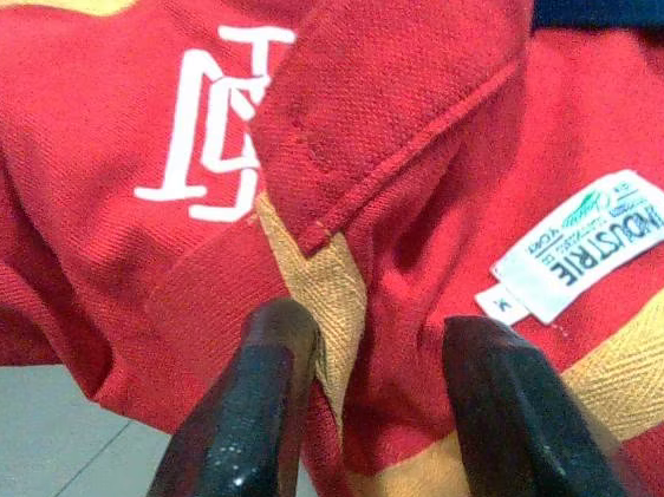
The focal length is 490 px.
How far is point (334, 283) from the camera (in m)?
0.10
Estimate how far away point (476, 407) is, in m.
0.08
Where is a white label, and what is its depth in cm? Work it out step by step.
Pixel: (584, 242)
Endpoints: (511, 292), (663, 191)
Span in the image = √((663 - 511)² + (292 - 191)²) = 182 px
Physical span ≈ 4.0 cm
Distance = focal length × physical span / span in the image = 490 × 4.0 / 182 = 10.8 cm
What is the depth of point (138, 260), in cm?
13.1
